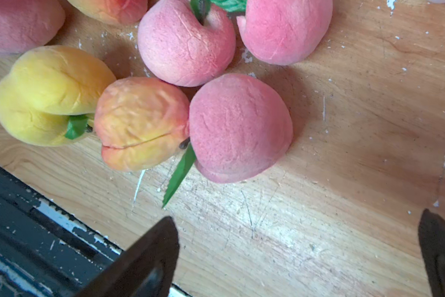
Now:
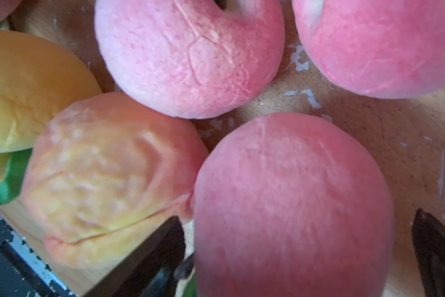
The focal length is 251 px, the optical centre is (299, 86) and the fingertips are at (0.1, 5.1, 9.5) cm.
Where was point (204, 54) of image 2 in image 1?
[194, 44]
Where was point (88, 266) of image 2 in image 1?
[128, 164]
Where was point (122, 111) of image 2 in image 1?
[147, 81]
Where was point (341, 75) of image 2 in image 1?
[258, 51]
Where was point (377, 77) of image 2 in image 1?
[270, 48]
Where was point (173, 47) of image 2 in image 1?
[180, 41]
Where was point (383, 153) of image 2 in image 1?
[294, 103]
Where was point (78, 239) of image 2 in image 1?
[125, 145]
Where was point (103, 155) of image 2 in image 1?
[140, 99]
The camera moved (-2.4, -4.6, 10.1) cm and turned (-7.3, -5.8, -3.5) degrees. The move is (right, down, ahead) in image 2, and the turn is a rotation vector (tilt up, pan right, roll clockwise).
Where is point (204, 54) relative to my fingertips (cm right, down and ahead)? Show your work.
In image 1: (194, 44)
Lens distortion: small, but non-square pixels can throw off triangulation
Depth ≈ 8.4 cm
Right of the camera = (x - centre x) × depth / focal length = (204 - 299) × 8.4 / 251 = -3.2 cm
Down from the camera = (y - centre y) × depth / focal length = (54 - 86) × 8.4 / 251 = -1.1 cm
From the fingertips = (right, down, depth) - fingertips = (-3.2, -1.1, 8.4) - (0.1, 5.1, 9.5) = (-3.3, -6.2, -1.1) cm
Between the fingers? no
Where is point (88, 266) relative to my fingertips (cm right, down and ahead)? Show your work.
In image 1: (128, 164)
Lens distortion: small
Corrected for the turn = (128, 164) rotated by (7.3, 5.8, 3.5) degrees = (164, 118)
Disparity in y = 118 - 266 = -148 px
Pixels from centre = 118 - 86 = 32 px
Depth = (focal length × move down - pixels from centre × move ahead) / disparity = (251 × (-4.6) - 32 × 10.1) / (-148) = (-1154.6 - 323.2) / (-148) = -1477.8 / (-148) = 10.0 cm
Right of the camera ≈ -8.5 cm
Down from the camera ≈ 6.7 cm
From the fingertips = (right, down, depth) - fingertips = (-8.5, 6.7, 10.0) - (0.1, 5.1, 9.5) = (-8.6, 1.6, 0.5) cm
Between the fingers? no
